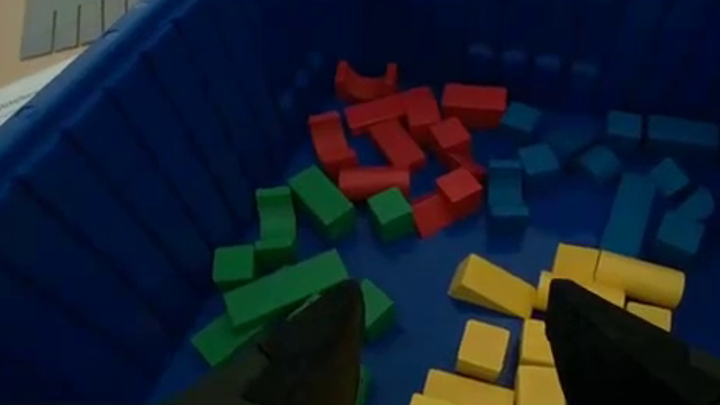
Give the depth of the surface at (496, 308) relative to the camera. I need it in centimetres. Seen from the camera, the surface at (496, 308) lies at a depth of 37.1 centimeters.
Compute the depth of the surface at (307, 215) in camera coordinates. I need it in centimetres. The distance from the camera to the surface at (307, 215) is 44.5 centimeters.
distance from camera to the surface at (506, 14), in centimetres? The camera sees the surface at (506, 14) at a depth of 42.7 centimeters.
